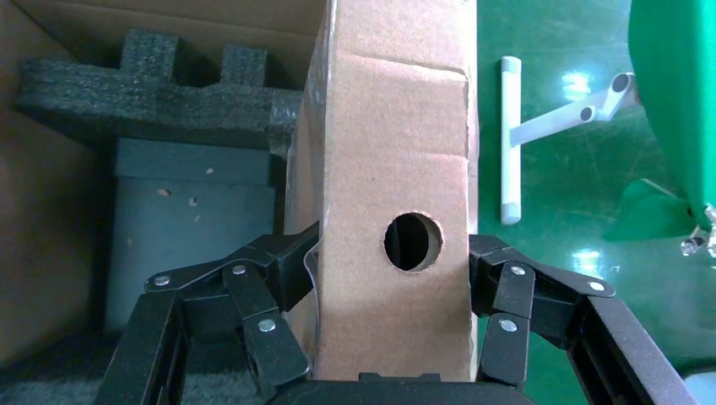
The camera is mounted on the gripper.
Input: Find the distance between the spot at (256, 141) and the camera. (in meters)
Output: 0.395
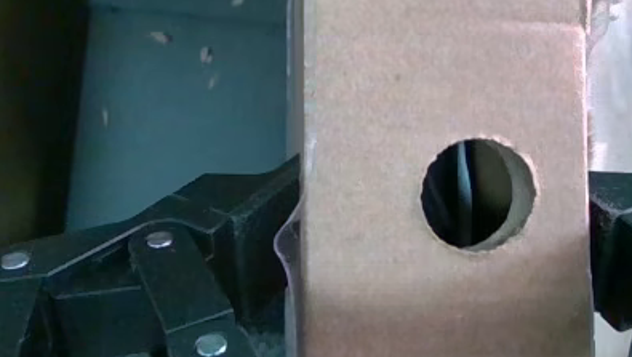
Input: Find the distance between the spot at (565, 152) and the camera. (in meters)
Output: 0.116
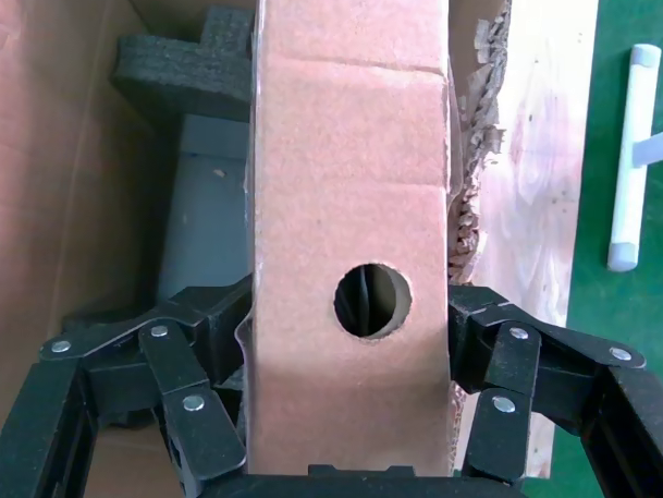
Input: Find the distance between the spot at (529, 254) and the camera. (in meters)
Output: 1.151
